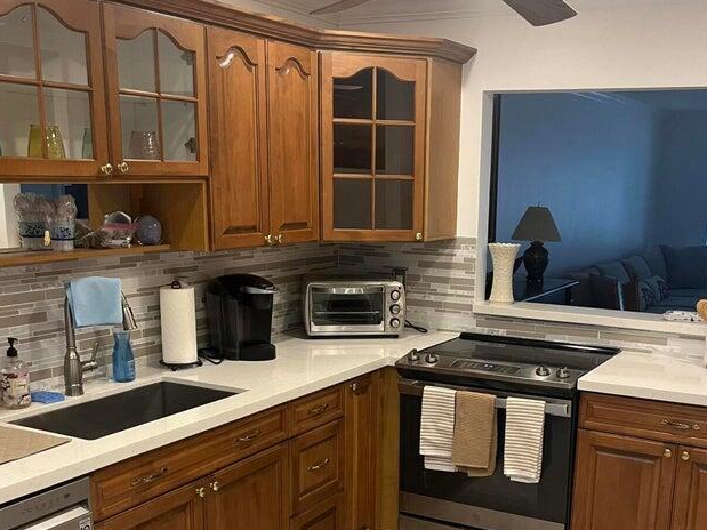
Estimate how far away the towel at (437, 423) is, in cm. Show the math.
Opposite edges: (438, 387), (437, 471)
True size ≈ 33.4 cm
Size in the image = √((438 - 437)² + (471 - 387)²) = 84 px
Focal length ≈ 880 px
Depth = focal length × true size / size in the image = 880 × 33.4 / 84 = 349.9 cm
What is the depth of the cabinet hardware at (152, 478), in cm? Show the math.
Opposite edges: (136, 483), (166, 472)
True size ≈ 9.1 cm
Size in the image = √((166 - 136)² + (483 - 472)²) = 32 px
Depth = focal length × true size / size in the image = 880 × 9.1 / 32 = 250.2 cm
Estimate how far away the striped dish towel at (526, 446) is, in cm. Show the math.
Opposite edges: (526, 398), (521, 483)
True size ≈ 32.6 cm
Size in the image = √((526 - 521)² + (483 - 398)²) = 85 px
Depth = focal length × true size / size in the image = 880 × 32.6 / 85 = 337.5 cm
